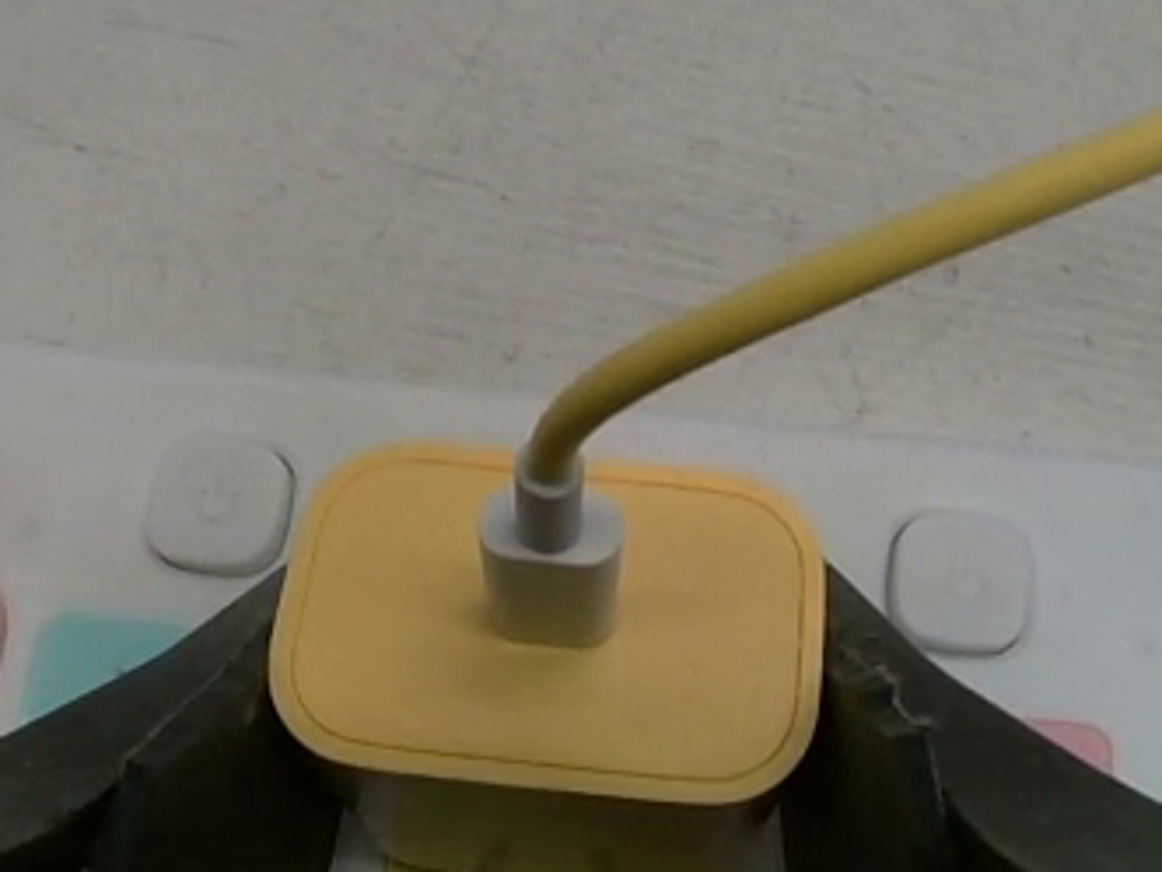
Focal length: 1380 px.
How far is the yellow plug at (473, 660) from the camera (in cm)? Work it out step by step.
Physical size ≈ 4.2 cm
Edges: (273, 638), (816, 699)
Apparent size = √((816 - 273)² + (699 - 638)²) = 546 px
Distance = focal length · physical size / apparent size = 1380 · 4.2 / 546 = 10.6 cm
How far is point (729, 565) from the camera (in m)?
0.108
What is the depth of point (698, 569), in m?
0.108
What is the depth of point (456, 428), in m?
0.160
